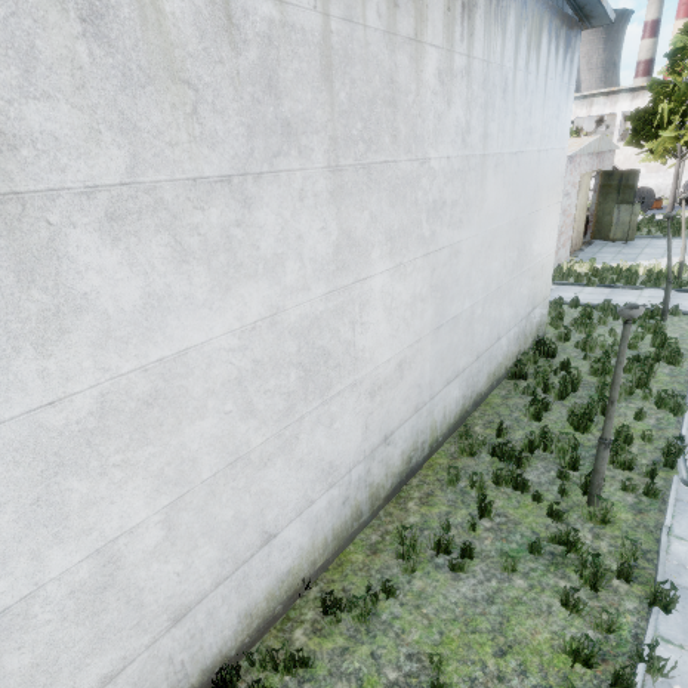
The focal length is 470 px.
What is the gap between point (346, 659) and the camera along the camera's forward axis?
5.30m

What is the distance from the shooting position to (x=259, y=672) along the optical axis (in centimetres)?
510

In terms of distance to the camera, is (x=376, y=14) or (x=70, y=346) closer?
(x=70, y=346)

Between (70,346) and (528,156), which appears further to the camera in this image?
(528,156)

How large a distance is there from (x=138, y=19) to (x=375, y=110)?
3169 mm

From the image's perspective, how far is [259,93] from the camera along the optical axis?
4.48 meters

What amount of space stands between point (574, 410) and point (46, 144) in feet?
33.9

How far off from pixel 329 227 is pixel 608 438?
511 cm

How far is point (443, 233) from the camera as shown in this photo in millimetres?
8129

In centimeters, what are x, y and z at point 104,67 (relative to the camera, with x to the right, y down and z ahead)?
(-164, -186, 330)

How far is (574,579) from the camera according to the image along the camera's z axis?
250 inches

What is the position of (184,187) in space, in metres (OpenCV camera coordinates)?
(-1.32, -1.26, 3.92)

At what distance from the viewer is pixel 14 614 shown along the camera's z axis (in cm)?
311

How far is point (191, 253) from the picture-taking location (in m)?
4.05

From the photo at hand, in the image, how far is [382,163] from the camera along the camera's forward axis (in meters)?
6.32

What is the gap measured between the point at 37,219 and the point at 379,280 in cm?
440

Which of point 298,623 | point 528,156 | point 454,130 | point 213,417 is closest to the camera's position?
point 213,417

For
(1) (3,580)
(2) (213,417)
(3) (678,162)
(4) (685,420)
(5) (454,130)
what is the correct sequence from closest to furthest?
1. (1) (3,580)
2. (2) (213,417)
3. (5) (454,130)
4. (4) (685,420)
5. (3) (678,162)

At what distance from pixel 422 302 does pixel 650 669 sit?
17.9 feet

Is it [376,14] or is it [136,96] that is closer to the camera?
[136,96]

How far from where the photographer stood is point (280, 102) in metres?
4.70

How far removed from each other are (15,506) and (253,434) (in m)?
2.33

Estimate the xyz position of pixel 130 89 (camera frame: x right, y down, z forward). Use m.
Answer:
(-1.54, -1.80, 3.47)
